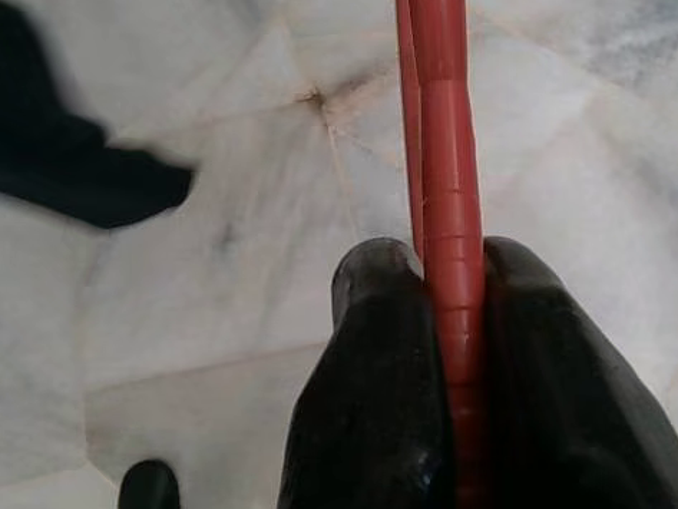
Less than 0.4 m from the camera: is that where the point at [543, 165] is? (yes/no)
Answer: No.
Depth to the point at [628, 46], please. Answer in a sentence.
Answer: The point at [628, 46] has a depth from the camera of 72.5 cm.
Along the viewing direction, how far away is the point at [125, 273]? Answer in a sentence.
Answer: From the viewpoint of this photo, the point at [125, 273] is 71.7 cm away.
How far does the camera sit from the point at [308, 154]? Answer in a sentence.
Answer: Seen from the camera, the point at [308, 154] lies at a depth of 72.7 cm.
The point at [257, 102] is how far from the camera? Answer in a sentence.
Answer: Relative to the camera, the point at [257, 102] sits at a depth of 76.0 cm.
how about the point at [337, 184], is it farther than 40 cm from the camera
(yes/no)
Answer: Yes.
